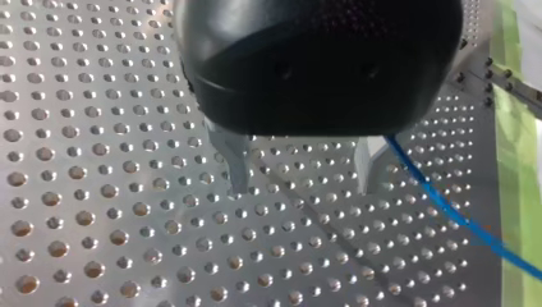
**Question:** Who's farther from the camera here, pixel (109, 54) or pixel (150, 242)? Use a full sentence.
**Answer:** Out of pixel (109, 54) and pixel (150, 242), the one further from the camera is pixel (109, 54).

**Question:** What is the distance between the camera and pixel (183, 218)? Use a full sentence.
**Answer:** From the lens, pixel (183, 218) is about 22.5 centimeters away.

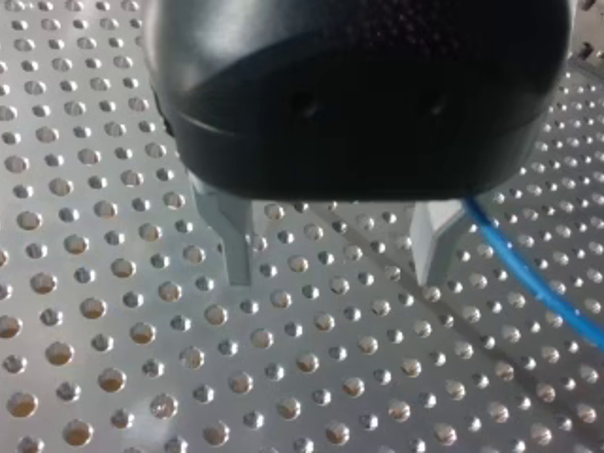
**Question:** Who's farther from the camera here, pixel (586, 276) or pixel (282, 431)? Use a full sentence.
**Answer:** Out of pixel (586, 276) and pixel (282, 431), the one further from the camera is pixel (586, 276).

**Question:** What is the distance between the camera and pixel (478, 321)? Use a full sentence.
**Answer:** From the lens, pixel (478, 321) is about 25.9 centimeters away.

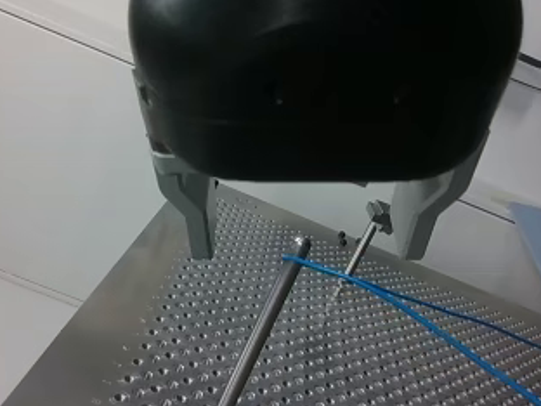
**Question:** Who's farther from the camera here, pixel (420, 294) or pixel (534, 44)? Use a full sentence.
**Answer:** Out of pixel (420, 294) and pixel (534, 44), the one further from the camera is pixel (534, 44).

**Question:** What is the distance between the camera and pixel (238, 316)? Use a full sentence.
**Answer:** From the lens, pixel (238, 316) is about 50.2 centimeters away.

